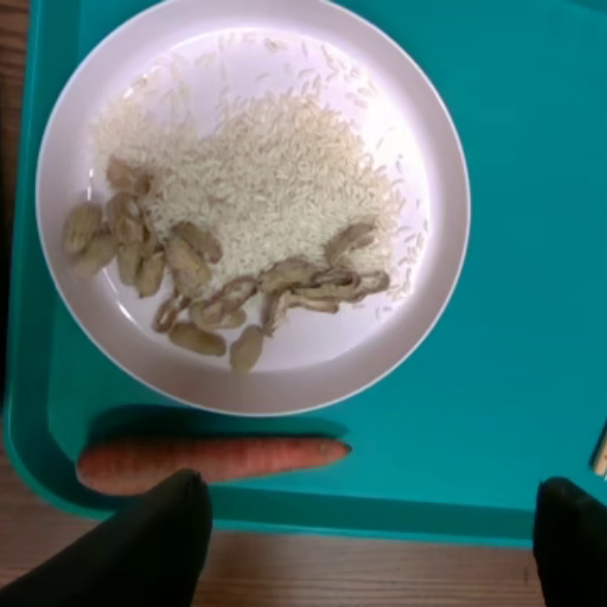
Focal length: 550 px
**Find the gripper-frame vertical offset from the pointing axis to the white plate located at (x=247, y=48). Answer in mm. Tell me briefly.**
The gripper should go 68 millimeters up.

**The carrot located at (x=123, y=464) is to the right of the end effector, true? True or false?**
False.

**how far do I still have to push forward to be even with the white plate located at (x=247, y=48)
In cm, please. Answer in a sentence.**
Measured along the approach axis, the fingertips are short of the white plate located at (x=247, y=48) by 18.7 centimeters.

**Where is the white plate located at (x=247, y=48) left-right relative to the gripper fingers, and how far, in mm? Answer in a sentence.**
Compared with the fingertips, the white plate located at (x=247, y=48) sits off to the side by 54 millimeters left.

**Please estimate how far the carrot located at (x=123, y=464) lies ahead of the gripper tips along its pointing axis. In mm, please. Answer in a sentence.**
Counting only the direction the gripper points, the carrot located at (x=123, y=464) is ahead of the jaw tips by 124 millimeters.

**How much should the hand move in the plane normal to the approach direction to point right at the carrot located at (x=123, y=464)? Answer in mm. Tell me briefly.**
The gripper should go 116 millimeters left and 106 millimeters down.

